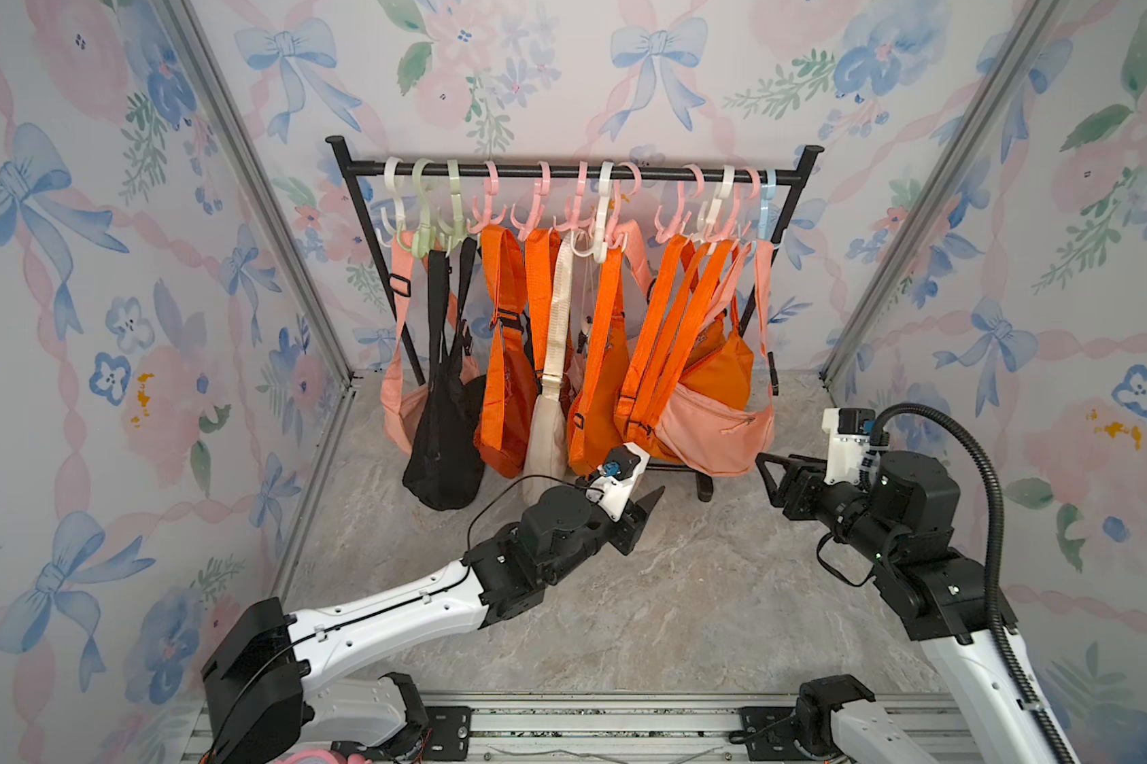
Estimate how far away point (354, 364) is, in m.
1.257
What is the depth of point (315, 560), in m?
0.934
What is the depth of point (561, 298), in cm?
78.7
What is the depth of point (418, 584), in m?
0.513
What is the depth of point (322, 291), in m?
1.094
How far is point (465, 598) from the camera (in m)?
0.518
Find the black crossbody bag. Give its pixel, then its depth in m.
(443, 455), 0.843 m
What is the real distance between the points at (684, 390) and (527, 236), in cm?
40.5
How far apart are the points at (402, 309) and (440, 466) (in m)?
0.259
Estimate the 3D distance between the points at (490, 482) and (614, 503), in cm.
47.5
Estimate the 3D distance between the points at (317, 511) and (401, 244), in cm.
57.4
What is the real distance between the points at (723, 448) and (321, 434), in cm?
89.3
